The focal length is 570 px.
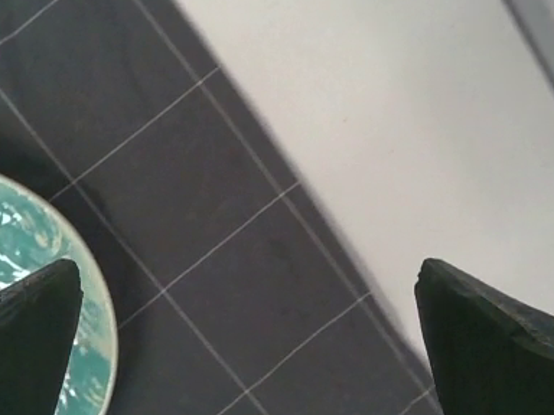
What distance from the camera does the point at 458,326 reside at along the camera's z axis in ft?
0.40

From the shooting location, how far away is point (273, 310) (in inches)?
14.46

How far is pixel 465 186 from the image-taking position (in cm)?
39.2

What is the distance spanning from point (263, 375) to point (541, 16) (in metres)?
0.31

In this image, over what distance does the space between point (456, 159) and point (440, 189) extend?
23mm

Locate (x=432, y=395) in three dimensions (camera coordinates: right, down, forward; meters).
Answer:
(0.109, 0.133, 0.401)

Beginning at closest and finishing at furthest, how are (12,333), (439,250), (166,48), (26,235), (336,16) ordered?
(12,333), (26,235), (166,48), (336,16), (439,250)

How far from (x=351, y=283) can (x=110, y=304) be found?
0.16 metres

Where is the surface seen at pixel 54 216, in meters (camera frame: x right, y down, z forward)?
(-0.123, 0.005, 0.305)

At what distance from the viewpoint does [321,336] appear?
1.236 ft

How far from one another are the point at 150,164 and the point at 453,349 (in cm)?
25.1

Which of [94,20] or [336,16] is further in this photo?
[336,16]

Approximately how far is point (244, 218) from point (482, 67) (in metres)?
0.19

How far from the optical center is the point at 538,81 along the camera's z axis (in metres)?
0.40

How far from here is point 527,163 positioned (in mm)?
401

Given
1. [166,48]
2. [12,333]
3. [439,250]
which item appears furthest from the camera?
[439,250]

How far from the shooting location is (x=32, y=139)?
1.057 ft

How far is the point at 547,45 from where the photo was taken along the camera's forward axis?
1.310 feet

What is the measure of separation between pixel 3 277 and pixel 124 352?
0.281 ft

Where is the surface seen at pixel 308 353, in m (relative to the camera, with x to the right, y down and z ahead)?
(0.020, 0.097, 0.376)

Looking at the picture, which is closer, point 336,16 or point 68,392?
point 68,392

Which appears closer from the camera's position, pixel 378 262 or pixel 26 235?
pixel 26 235

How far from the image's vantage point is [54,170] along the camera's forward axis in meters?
0.33
